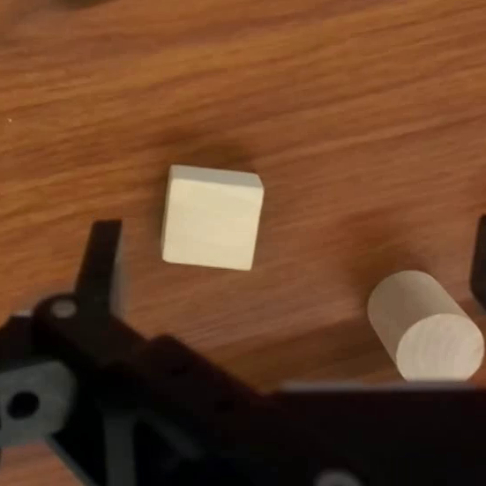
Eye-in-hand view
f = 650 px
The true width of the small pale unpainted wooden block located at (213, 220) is 3.0 centimeters.
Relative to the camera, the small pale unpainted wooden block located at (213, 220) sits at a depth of 20.6 centimeters.
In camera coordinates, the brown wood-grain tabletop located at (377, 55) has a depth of 20.9 centimeters.
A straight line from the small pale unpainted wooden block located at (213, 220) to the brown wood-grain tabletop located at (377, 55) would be 7.5 centimeters long.
